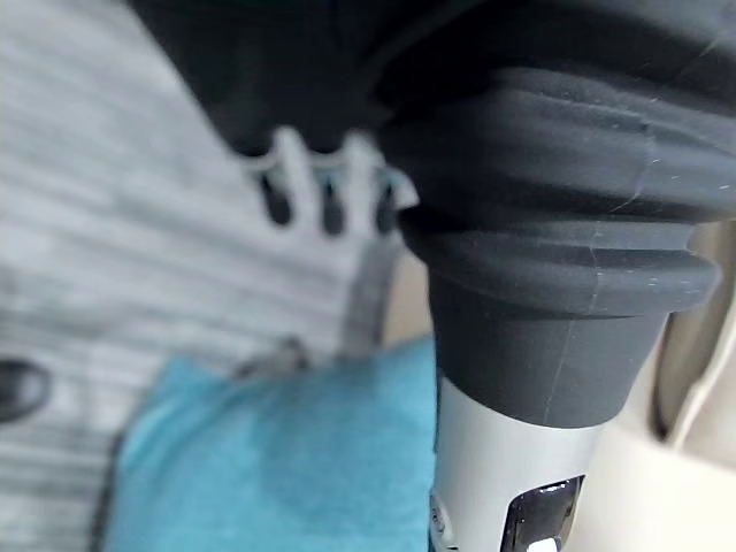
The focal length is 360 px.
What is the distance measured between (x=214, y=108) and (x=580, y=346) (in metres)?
0.117

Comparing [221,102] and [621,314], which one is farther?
[221,102]

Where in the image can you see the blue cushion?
(263, 460)

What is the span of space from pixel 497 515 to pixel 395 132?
9.5cm

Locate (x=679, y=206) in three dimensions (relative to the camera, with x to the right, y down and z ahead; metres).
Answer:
(0.051, -0.015, 0.061)

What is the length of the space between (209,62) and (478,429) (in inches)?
4.44

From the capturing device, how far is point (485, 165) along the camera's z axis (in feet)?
0.203

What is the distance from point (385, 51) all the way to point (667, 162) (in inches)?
1.94

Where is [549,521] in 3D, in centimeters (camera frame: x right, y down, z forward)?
(4.7, 6.1, 9.9)

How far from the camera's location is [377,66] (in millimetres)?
71

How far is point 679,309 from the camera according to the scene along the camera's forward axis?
0.073 metres

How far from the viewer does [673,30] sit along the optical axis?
0.154 ft

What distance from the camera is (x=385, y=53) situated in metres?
0.064

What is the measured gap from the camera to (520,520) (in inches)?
3.65

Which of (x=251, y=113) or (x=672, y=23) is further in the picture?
(x=251, y=113)

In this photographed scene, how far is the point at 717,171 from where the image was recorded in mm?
62

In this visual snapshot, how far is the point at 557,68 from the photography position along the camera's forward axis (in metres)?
0.054
